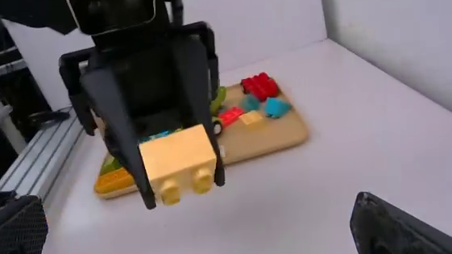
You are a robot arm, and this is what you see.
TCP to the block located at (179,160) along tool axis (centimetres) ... 5
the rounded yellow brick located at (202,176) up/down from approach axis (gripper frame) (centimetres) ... down: 2
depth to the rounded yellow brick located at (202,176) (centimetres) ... 14
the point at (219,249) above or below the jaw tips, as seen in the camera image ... below
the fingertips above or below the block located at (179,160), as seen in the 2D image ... below
